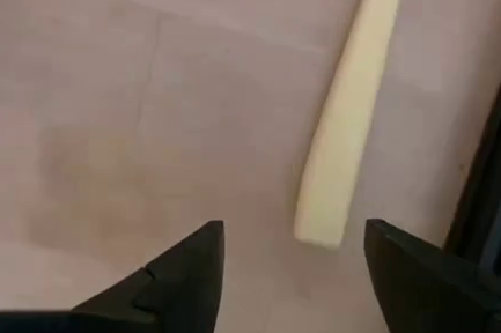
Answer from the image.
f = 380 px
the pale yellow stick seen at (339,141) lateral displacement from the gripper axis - 0.020 meters right.
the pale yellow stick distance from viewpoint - 0.141 meters.
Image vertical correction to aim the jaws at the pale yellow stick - Up.
